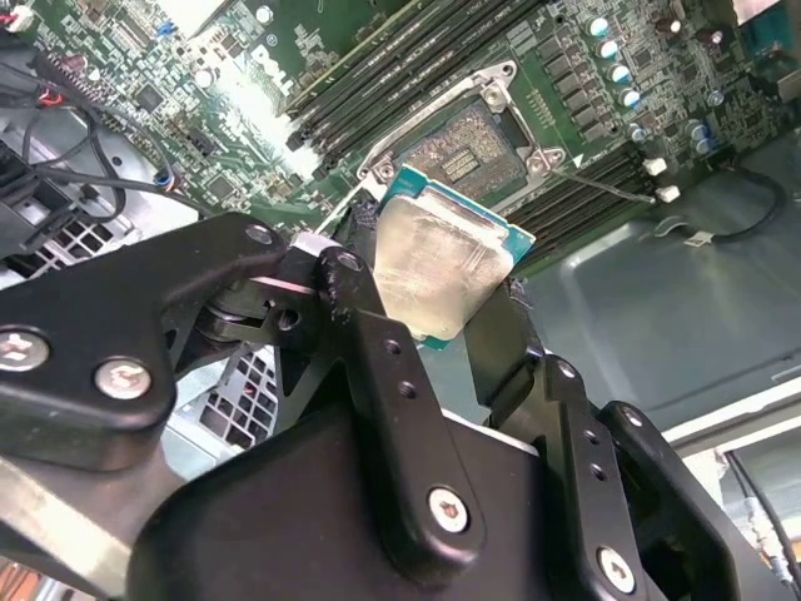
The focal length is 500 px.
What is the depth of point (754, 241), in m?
0.240
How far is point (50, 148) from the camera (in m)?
0.280
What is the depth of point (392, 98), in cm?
26.1
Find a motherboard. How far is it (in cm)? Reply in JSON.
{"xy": [268, 99], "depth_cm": 26.4}
